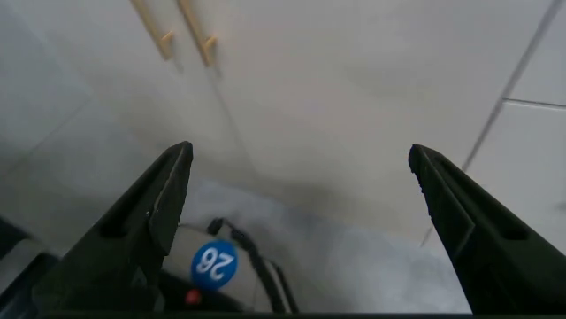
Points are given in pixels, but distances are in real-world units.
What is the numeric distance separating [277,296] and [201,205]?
513 millimetres

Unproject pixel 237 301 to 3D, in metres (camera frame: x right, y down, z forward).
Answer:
(-0.092, 0.286, 0.584)

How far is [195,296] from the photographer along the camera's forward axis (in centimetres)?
59.1

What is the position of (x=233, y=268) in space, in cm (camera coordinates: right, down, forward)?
(-10.6, 23.1, 61.6)

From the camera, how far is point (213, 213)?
3.198 feet

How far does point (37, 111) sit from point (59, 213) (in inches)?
11.52

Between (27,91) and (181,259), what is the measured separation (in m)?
0.54

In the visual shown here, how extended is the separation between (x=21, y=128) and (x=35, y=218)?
0.24 metres

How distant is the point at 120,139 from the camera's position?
91.6 cm

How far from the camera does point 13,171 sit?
697 millimetres

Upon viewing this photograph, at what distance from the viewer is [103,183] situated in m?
0.91

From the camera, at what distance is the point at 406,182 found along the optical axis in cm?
42.2

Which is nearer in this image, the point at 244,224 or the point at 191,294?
the point at 191,294

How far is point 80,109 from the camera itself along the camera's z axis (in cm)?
79.2

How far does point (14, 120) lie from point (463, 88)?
0.89 metres

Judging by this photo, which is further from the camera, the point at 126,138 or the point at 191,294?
the point at 126,138

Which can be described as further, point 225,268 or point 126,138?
point 126,138

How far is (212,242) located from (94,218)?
1.644 feet

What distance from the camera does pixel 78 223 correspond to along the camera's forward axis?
0.87 metres

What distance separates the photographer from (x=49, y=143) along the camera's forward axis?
0.75 metres

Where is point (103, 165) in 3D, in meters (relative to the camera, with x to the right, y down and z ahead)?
(-0.554, 0.015, 0.889)
